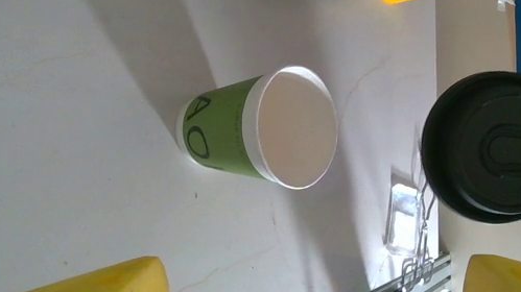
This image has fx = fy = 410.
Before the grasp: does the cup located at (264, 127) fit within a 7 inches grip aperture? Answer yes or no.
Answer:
Yes.
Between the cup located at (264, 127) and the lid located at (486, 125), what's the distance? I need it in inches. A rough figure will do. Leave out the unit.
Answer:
5
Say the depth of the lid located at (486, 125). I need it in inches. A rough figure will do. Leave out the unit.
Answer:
9
